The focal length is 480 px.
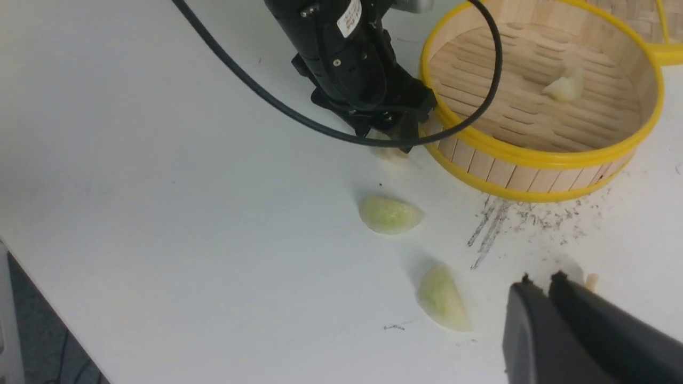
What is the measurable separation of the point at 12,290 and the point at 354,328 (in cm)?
34.8

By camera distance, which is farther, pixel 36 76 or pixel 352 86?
pixel 36 76

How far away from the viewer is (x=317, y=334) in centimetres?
39.5

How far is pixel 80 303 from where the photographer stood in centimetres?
41.9

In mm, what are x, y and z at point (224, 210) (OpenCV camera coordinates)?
(-121, 9, 462)

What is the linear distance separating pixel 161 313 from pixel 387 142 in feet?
0.79

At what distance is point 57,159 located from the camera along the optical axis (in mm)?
504

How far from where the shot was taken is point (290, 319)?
1.322ft

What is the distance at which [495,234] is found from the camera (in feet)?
1.43

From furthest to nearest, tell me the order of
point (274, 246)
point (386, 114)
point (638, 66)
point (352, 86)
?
point (638, 66) → point (274, 246) → point (386, 114) → point (352, 86)

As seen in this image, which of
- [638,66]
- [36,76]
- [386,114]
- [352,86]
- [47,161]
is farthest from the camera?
[36,76]

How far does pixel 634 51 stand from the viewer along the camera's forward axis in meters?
0.47

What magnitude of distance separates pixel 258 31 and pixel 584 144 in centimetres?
39.4

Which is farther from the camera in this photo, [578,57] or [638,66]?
[578,57]

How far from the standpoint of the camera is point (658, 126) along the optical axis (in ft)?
1.62

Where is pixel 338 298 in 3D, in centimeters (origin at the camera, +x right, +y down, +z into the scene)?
(-1.1, 8.3, 41.0)

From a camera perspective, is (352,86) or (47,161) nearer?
(352,86)

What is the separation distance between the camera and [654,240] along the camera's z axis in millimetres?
428

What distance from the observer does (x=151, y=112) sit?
53.5 cm

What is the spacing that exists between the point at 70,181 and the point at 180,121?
12.3 cm

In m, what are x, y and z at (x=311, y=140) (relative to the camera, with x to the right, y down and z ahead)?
(-0.042, -0.064, 0.504)

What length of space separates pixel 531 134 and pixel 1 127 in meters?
0.56

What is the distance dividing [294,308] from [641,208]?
1.068 ft
